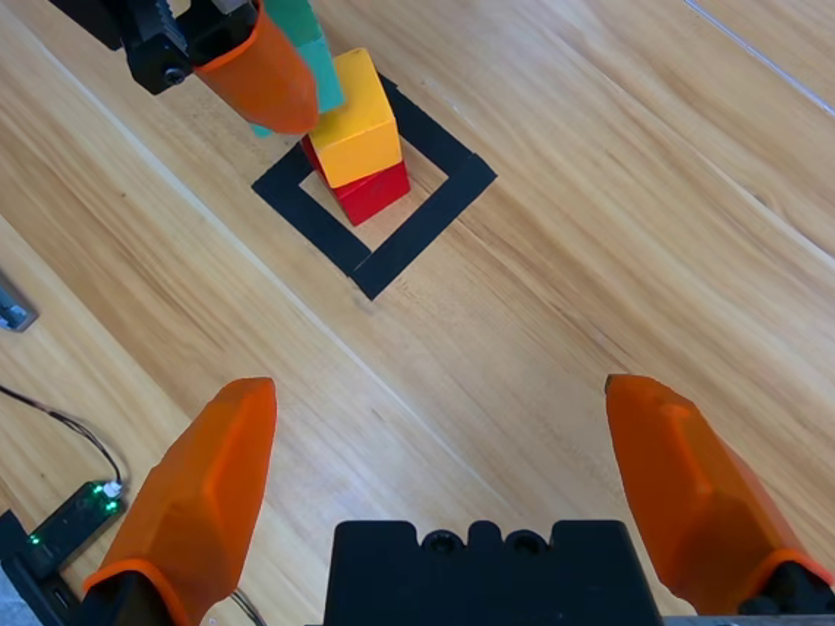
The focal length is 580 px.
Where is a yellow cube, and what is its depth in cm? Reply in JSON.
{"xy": [355, 138], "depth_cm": 25.6}
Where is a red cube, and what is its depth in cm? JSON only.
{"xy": [362, 198], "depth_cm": 30.6}
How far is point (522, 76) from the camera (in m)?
0.337
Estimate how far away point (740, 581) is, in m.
0.093
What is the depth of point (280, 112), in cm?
20.8
